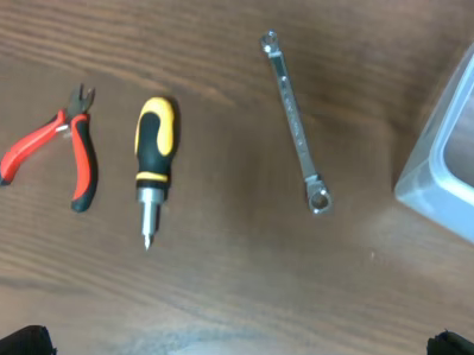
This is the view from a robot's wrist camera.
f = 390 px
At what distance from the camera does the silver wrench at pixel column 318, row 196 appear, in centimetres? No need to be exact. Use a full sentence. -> From the viewpoint of this photo, the silver wrench at pixel column 318, row 196 is 32 cm away.
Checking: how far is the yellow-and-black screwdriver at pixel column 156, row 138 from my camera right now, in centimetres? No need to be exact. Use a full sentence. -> The range from the camera to the yellow-and-black screwdriver at pixel column 156, row 138 is 30 cm.
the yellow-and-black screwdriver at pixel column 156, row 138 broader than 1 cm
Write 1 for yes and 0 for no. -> 1
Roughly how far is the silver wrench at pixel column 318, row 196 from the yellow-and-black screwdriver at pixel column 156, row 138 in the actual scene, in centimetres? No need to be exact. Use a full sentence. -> The straight-line distance between the silver wrench at pixel column 318, row 196 and the yellow-and-black screwdriver at pixel column 156, row 138 is 14 cm.
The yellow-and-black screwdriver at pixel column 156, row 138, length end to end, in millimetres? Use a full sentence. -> Based on the photo, the length of the yellow-and-black screwdriver at pixel column 156, row 138 is estimated at 106 mm.
